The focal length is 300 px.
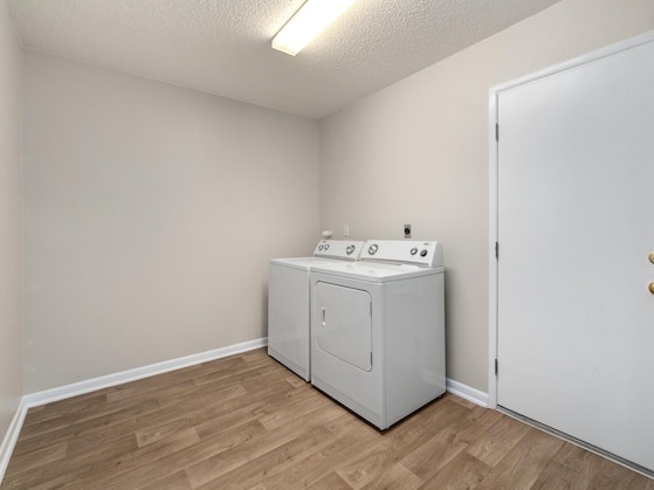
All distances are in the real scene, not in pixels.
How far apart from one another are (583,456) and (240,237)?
2.85 metres

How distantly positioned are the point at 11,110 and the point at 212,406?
2127mm

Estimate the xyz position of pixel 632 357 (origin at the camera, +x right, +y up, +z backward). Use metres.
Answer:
(1.46, -0.53, -1.36)

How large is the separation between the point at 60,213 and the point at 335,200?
2.22m

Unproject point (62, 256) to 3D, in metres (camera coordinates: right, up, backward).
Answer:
(-1.84, -0.08, -2.25)

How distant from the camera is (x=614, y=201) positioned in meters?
1.41

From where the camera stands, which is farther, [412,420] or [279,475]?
[412,420]

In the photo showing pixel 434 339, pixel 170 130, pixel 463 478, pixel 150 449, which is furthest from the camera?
pixel 170 130

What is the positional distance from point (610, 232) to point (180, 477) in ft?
7.78

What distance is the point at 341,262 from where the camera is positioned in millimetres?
2640

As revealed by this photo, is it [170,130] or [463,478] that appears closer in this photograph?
[463,478]

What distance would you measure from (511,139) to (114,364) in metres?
3.21

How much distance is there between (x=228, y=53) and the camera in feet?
7.11

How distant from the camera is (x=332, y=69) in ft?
7.73

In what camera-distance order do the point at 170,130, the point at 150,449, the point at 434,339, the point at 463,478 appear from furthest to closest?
the point at 170,130 → the point at 434,339 → the point at 150,449 → the point at 463,478

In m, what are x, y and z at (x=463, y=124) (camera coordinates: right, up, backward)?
(0.95, 0.83, -2.03)

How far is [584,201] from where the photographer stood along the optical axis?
1502mm

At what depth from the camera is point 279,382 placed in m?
2.35

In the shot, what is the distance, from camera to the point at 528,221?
67.8 inches

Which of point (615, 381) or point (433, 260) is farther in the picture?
point (433, 260)

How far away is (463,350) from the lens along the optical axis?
2.07m

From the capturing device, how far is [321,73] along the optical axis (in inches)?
95.0

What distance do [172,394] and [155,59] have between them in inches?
94.6
